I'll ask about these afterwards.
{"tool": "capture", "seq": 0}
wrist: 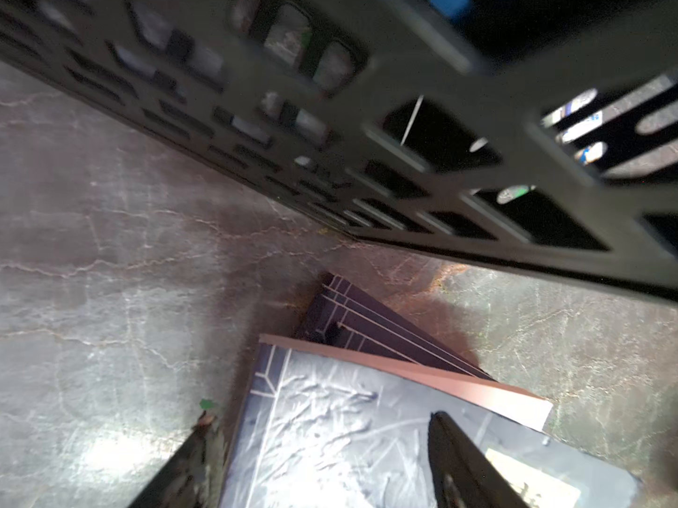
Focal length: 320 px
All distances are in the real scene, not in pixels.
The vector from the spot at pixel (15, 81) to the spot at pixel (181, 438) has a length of 14.4 centimetres.
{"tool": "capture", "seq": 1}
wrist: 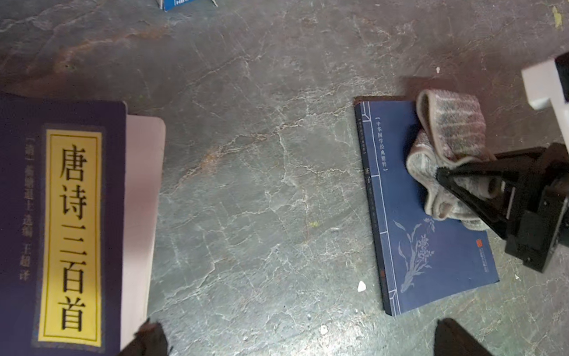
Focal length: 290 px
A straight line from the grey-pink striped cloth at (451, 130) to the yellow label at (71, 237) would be 29.4 centimetres long.
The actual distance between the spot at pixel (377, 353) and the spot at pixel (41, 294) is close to 25.1 centimetres.
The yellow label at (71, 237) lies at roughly 14.1 centimetres from the camera.
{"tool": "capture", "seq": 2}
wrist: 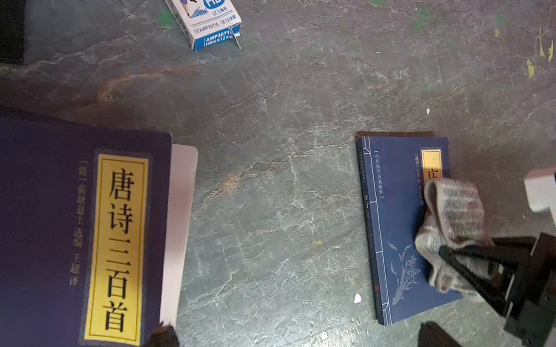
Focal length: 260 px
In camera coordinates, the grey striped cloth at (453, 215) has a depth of 27.1 centimetres.
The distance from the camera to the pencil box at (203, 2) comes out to 24.0 centimetres.
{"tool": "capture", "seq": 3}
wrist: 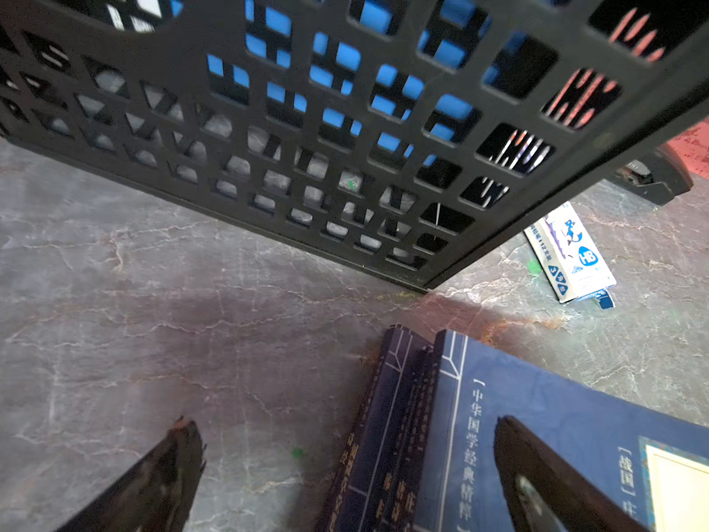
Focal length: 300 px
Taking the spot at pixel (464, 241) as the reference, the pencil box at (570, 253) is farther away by 9.3 centimetres.
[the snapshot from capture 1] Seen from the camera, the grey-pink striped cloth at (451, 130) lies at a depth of 27.0 centimetres.
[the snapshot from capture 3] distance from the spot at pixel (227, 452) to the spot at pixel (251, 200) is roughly 11.5 centimetres
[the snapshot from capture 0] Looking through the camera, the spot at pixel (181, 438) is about 14.0 centimetres away.
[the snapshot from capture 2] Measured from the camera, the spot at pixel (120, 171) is 14.1 centimetres away.
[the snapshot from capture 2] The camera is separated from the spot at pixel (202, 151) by 23.3 centimetres.
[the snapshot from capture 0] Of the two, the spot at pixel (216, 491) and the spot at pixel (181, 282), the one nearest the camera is the spot at pixel (216, 491).
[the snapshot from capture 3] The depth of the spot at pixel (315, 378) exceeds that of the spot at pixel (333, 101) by 6.0 centimetres.
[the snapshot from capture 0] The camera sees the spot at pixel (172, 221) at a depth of 12.9 centimetres.
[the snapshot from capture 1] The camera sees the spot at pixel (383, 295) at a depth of 27.0 centimetres.
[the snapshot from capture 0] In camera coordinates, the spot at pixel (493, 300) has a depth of 21.1 centimetres.
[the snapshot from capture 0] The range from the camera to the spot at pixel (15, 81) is 10.4 centimetres.
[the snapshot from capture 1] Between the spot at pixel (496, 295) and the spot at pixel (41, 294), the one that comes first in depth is the spot at pixel (41, 294).
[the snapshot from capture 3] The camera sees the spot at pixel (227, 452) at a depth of 13.7 centimetres.
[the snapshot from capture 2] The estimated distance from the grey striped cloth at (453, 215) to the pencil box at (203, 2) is 31.5 centimetres.
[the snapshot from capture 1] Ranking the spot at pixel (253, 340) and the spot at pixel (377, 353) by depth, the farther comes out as the spot at pixel (377, 353).
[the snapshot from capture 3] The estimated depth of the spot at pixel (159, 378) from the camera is 14.0 centimetres.
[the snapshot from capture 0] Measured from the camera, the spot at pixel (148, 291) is 12.8 centimetres away.
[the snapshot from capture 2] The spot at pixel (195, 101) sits 23.8 centimetres from the camera.
